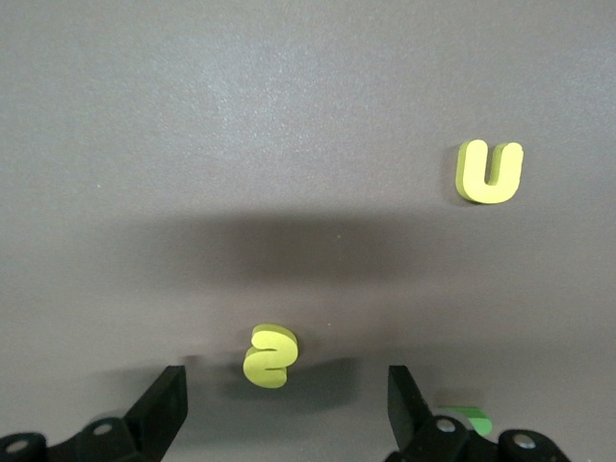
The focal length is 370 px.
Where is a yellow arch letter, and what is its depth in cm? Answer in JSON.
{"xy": [495, 174], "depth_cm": 14.8}
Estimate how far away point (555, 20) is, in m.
0.144
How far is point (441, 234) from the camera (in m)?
0.154
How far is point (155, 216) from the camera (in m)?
0.146
